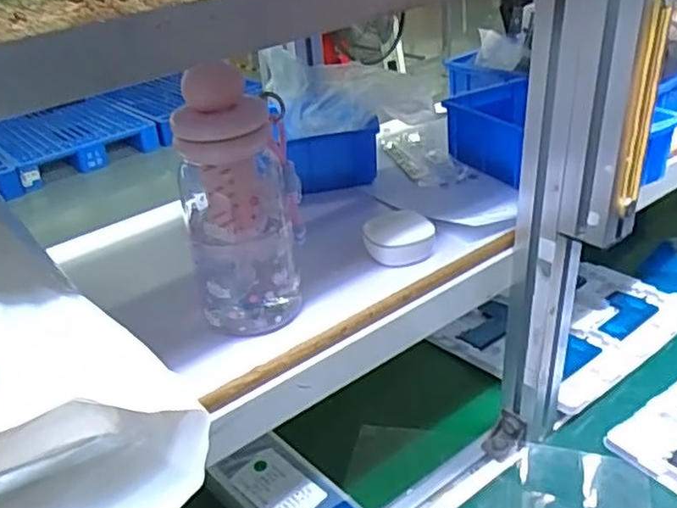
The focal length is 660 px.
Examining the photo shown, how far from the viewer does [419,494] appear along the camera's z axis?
2.112ft

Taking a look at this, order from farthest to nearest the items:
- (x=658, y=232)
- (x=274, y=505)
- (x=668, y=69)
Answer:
(x=658, y=232) > (x=668, y=69) > (x=274, y=505)

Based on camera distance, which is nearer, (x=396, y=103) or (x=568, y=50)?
(x=568, y=50)

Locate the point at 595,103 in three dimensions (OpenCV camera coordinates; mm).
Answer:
(184, -108, 486)

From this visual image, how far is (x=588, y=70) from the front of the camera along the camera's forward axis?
482 mm

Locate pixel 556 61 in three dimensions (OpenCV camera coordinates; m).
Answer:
(0.160, -0.142, 0.498)

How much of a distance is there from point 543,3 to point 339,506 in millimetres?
431

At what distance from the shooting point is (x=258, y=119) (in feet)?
1.46

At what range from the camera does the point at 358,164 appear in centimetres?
70.5

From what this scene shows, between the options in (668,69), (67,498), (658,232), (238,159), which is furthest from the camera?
(658,232)

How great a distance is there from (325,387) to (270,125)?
20.0cm

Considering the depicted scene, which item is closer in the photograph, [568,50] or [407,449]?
[568,50]

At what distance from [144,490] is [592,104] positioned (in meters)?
0.40

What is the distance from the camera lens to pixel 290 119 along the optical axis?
74.8 centimetres

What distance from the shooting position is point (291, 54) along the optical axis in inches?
29.72

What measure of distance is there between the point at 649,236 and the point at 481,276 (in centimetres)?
69.9

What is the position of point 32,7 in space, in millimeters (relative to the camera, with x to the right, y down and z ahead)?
(-115, -93, 239)

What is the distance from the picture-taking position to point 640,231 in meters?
1.19

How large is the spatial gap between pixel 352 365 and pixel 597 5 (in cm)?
31.0

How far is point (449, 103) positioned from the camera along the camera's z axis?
72.7 centimetres

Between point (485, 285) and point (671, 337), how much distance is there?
0.34 m

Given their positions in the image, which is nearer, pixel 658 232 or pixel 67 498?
pixel 67 498

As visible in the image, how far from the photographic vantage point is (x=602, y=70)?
0.47 m
